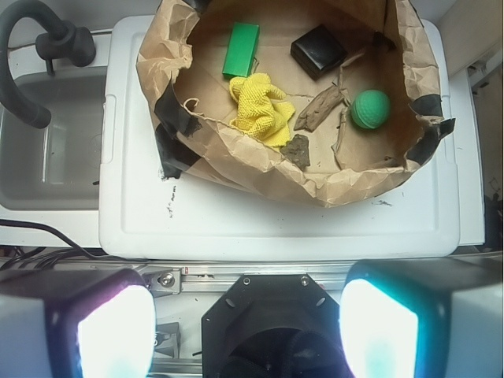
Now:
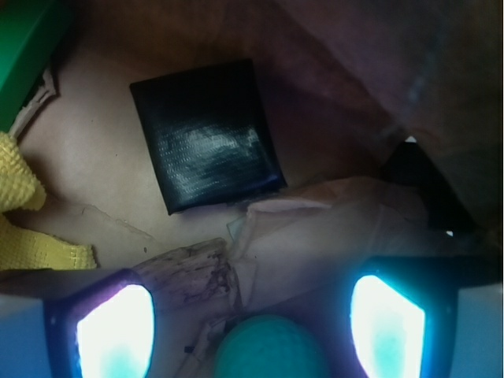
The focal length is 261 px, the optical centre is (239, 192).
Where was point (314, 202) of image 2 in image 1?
[355, 57]
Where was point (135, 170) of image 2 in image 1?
[294, 73]
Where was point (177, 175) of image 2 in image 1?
[316, 59]
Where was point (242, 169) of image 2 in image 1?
[332, 51]
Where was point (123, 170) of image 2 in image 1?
[290, 75]
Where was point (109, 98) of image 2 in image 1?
[275, 55]
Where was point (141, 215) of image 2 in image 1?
[302, 86]
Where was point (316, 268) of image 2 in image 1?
[366, 77]
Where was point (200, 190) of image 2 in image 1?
[324, 61]
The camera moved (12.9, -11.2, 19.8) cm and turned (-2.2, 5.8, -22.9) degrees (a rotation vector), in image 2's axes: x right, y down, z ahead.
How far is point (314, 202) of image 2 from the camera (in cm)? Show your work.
In image 1: (355, 57)
Lens distortion: too large to triangulate
Depth by eye: about 10.1 cm
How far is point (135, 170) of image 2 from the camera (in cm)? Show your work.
In image 1: (294, 73)
Lens distortion: small
Corrected for the turn = (294, 73) rotated by (2.2, -5.8, 22.9) degrees = (312, 90)
Parallax in x = 312 - 135 = 177 px
Pixels from centre = 312 - 239 = 73 px
Depth = (focal length * move right - pixels from centre * move ahead) / parallax = (261 * 12.9 - 73 * 19.8) / 177 = (3366.9 - 1445.4) / 177 = 1921.5 / 177 = 10.9 cm
